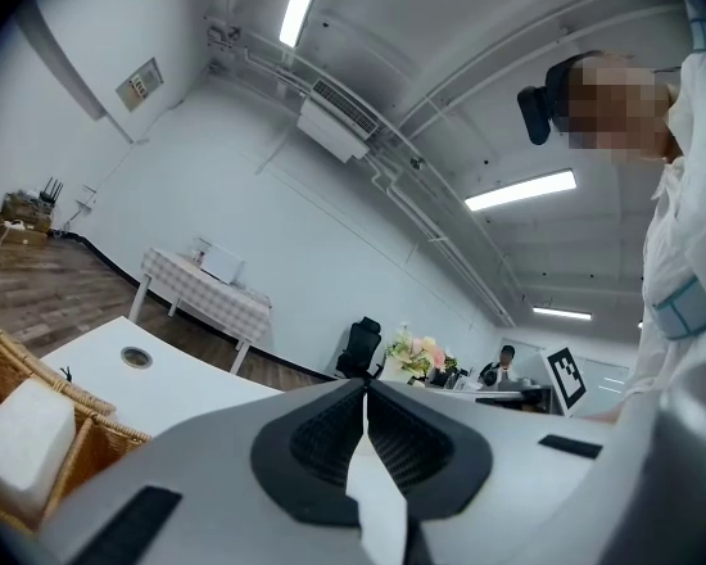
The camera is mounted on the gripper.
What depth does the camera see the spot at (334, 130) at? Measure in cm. 199 cm, roughly.
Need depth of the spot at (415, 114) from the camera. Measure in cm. I'd estimate 191 cm.
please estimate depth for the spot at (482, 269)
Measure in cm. I'd estimate 375 cm.
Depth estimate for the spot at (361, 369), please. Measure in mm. About 2519 mm.
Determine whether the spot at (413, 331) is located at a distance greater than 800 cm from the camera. Nope
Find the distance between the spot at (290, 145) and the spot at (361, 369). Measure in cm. Looks like 327 cm.
